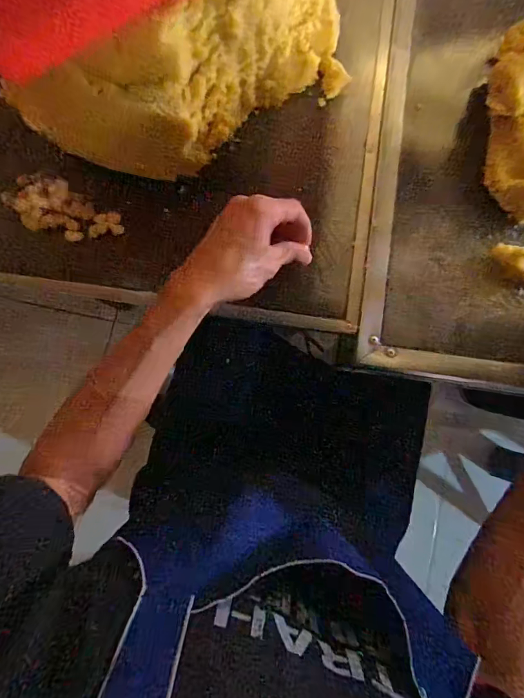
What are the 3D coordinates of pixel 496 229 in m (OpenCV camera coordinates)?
(0.244, -0.125, 0.414)

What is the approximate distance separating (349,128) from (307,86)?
0.228 feet

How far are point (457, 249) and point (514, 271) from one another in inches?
2.30

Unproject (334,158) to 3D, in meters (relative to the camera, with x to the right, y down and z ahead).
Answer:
(0.082, -0.216, 0.447)

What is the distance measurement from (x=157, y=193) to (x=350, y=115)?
238 mm

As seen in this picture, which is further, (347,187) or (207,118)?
(347,187)

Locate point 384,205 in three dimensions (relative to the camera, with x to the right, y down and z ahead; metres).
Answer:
(0.132, -0.155, 0.428)

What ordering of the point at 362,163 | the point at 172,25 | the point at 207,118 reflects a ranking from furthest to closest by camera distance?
the point at 362,163 > the point at 207,118 > the point at 172,25

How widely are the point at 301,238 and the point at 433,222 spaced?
0.512 feet

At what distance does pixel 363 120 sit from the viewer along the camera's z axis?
1.466 ft

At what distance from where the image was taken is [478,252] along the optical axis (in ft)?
1.36

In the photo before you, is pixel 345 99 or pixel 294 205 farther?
pixel 345 99

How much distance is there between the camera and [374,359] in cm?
41.4

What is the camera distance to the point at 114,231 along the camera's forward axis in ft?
1.48

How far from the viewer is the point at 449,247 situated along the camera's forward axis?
41.9 cm

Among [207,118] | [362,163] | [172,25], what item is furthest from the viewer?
[362,163]

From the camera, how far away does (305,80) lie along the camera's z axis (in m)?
0.45

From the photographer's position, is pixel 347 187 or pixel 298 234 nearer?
pixel 298 234

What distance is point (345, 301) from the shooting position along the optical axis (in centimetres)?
43.3

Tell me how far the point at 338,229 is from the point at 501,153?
0.17 meters

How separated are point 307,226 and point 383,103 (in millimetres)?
193

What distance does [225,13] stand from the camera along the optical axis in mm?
340

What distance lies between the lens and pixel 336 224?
43.9 centimetres
